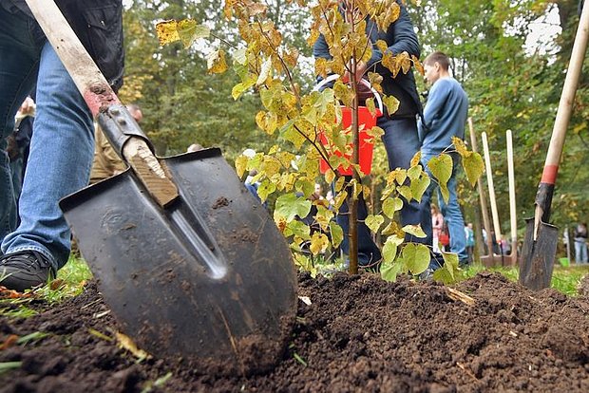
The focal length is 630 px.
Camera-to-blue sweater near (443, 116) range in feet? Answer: The blue sweater near (443, 116) sits about 15.6 ft away.
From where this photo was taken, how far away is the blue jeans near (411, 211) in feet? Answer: The blue jeans near (411, 211) sit about 11.8 ft away.
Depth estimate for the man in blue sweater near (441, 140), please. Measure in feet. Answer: It's roughly 15.4 ft from the lens.
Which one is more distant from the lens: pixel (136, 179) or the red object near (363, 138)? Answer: The farther one is the red object near (363, 138).
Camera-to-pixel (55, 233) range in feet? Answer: I'd say 9.0 ft.
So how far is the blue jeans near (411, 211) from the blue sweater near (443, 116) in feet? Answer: I get 4.7 ft.
